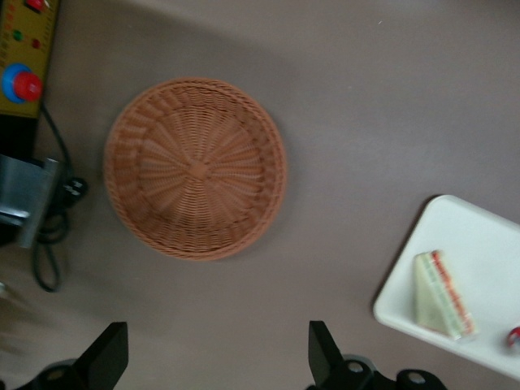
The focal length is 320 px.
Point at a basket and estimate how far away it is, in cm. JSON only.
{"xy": [196, 166], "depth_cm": 53.8}
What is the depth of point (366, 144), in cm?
54.4
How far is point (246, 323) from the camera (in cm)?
59.6
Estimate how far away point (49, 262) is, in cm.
57.9
